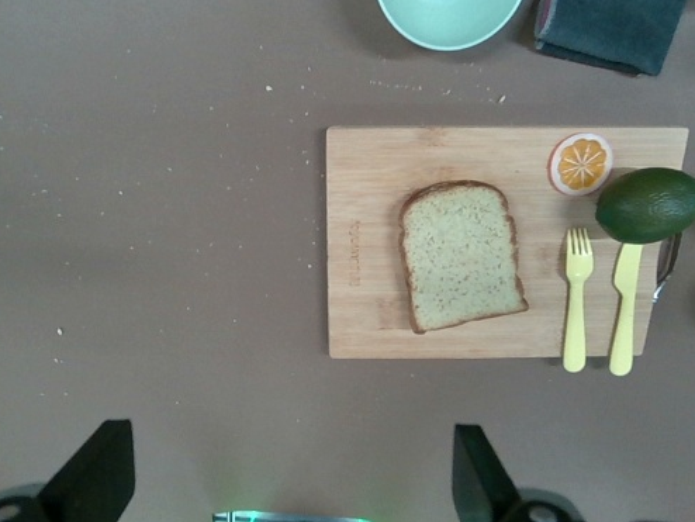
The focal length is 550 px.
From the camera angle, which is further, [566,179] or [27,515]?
[566,179]

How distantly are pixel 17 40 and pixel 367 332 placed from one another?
426 mm

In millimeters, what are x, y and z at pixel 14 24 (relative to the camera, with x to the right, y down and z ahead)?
(-295, -209, 462)

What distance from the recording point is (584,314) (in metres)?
0.556

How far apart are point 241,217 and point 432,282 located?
196mm

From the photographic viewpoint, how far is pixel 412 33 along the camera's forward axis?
16.97 inches

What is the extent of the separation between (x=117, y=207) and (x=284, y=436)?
0.313m

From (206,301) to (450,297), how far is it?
0.249 meters

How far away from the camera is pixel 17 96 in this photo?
1.592 ft

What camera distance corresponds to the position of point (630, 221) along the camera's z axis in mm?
464

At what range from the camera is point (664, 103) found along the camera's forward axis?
0.496 meters

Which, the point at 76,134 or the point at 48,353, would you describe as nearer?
the point at 76,134

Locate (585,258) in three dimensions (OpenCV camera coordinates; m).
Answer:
(0.227, -0.003, 0.523)

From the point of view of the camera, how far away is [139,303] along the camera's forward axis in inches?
22.22

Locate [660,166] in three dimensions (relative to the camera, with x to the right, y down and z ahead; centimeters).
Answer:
(28.8, -8.7, 50.2)

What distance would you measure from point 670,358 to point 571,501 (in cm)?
21.2

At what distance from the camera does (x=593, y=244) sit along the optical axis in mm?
529

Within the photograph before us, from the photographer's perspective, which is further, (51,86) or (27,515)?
(51,86)

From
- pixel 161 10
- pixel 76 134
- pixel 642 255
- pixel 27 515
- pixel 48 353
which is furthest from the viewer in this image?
pixel 48 353

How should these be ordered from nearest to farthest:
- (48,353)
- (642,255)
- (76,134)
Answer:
(76,134)
(642,255)
(48,353)

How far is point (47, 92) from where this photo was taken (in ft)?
1.588

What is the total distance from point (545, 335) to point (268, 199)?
31.4 centimetres

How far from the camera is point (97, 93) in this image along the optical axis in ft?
1.592
